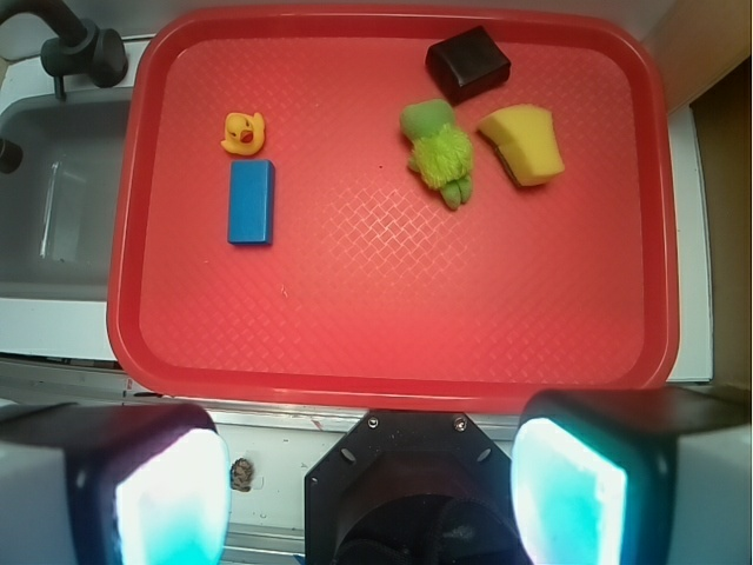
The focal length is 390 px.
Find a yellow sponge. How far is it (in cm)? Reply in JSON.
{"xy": [525, 144], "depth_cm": 26.2}
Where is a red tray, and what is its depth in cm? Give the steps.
Position in the image: (388, 340)
Edges: (121, 197), (673, 217)
Size in the image = √((673 - 121)² + (217 - 197)²) = 552 px
True size ≈ 41.5 cm
Depth = focal length × true size / size in the image = 390 × 41.5 / 552 = 29.3 cm
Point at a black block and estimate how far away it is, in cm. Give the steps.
Position in the image: (467, 64)
Edges: (434, 80), (500, 49)
Size in the image = √((500 - 434)² + (80 - 49)²) = 73 px
True size ≈ 5.3 cm
Depth = focal length × true size / size in the image = 390 × 5.3 / 73 = 28.3 cm
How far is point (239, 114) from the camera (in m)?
0.29
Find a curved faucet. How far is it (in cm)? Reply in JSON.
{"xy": [71, 40], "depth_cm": 27.6}
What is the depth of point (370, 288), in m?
0.29
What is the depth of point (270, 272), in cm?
29.0
